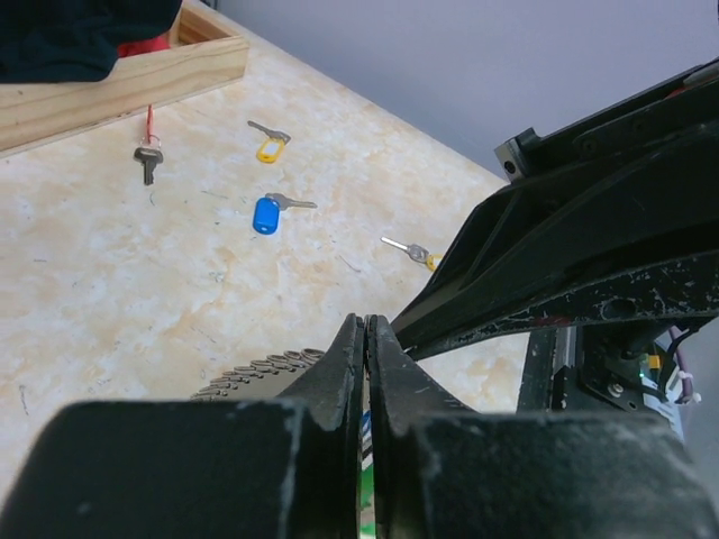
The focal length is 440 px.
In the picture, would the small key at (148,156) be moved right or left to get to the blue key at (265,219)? right
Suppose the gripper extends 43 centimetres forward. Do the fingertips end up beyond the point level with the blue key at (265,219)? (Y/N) Y
